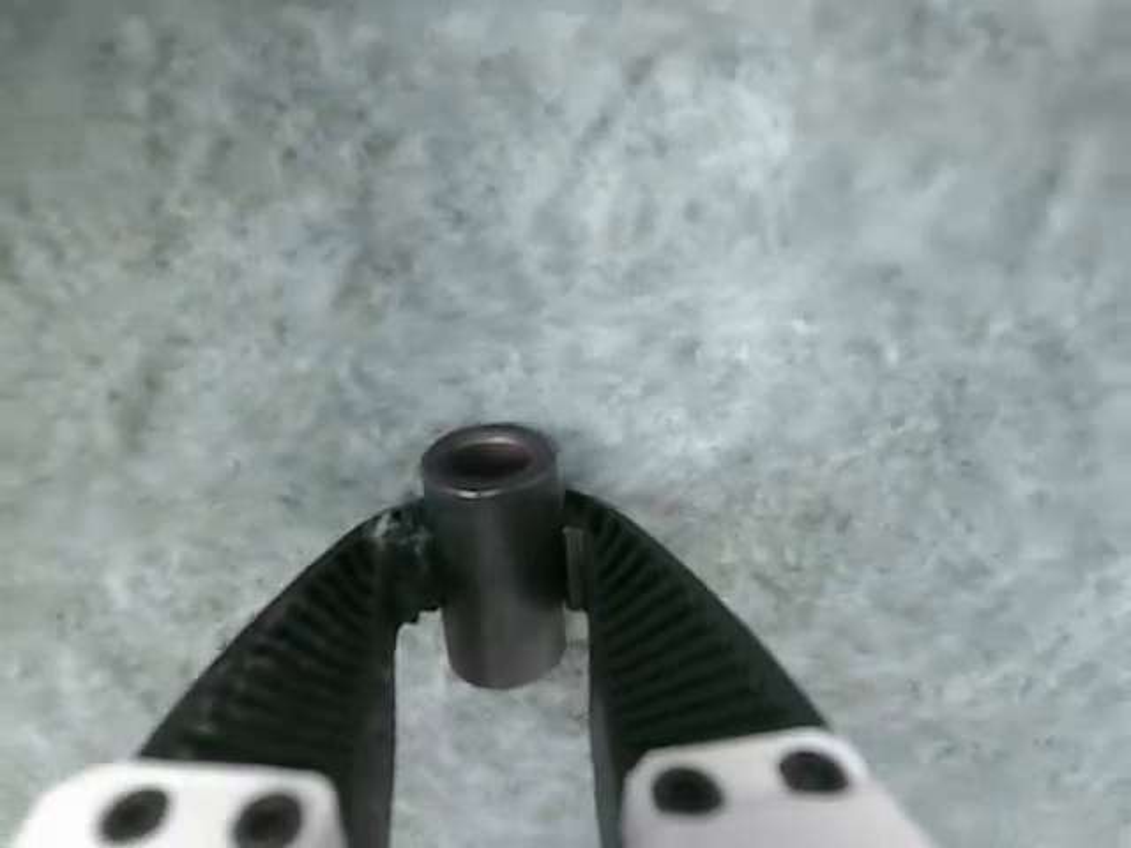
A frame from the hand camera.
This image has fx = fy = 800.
How far does the sleeve extend at its longest? Answer: About 3.9 cm.
How far does the camera sit from the sleeve? Answer: Depth: 10.8 cm.
How wide does the hand have to open to take the sleeve? Answer: It measures about 1.7 cm.
